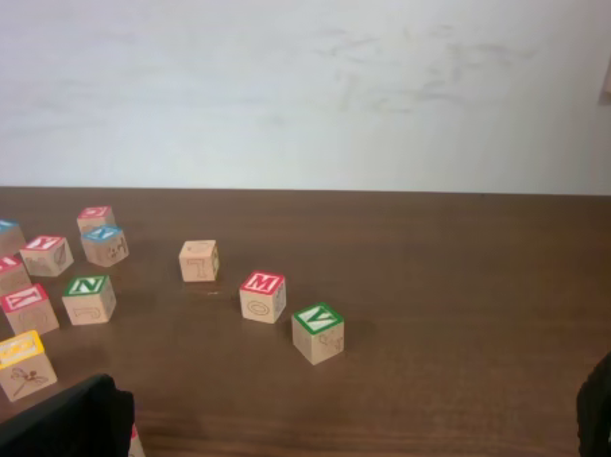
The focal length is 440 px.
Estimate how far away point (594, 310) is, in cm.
39.3
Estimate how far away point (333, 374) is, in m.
0.33
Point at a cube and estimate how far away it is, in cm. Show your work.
Position in the image: (20, 364)
Edges: (9, 338), (32, 393)
Size in the image = √((32 - 9)² + (393 - 338)²) = 60 px
True size ≈ 4.2 cm
Distance from the camera = focal length · true size / size in the image = 440 · 4.2 / 60 = 30.8 cm
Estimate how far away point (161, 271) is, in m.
0.45
